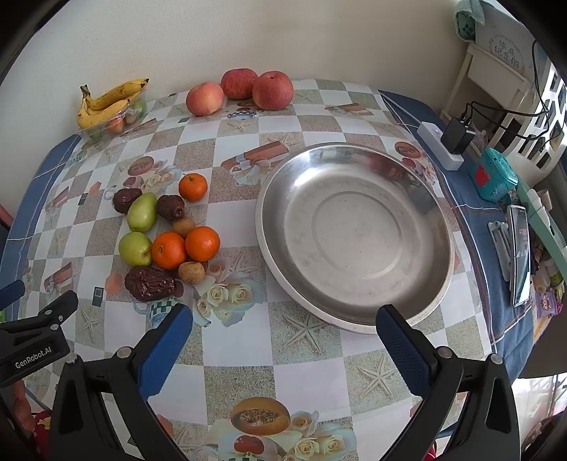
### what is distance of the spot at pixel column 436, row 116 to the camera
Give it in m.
0.404

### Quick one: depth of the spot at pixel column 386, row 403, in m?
0.151

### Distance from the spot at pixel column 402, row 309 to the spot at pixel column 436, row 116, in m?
0.551

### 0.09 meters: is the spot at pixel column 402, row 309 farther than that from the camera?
Yep.

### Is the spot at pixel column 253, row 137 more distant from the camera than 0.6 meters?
Nope.

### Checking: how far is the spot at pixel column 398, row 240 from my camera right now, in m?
0.235

